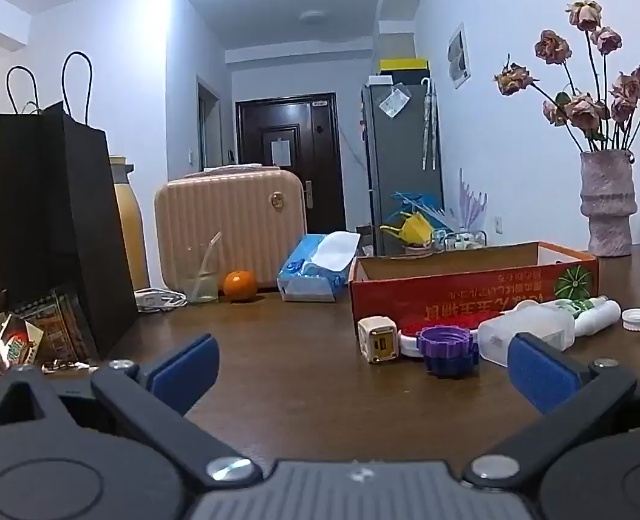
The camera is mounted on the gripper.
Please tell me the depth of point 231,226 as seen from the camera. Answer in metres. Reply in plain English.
In this image, the depth of point 231,226 is roughly 0.888m.
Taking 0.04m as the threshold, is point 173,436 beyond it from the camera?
Yes
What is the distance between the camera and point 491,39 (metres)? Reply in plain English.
The z-distance from the camera to point 491,39 is 1.961m.
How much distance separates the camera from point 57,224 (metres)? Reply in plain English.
Along the camera's viewing axis, point 57,224 is 0.501m out.
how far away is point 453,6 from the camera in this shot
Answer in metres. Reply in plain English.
From the lens, point 453,6 is about 2.475m away.
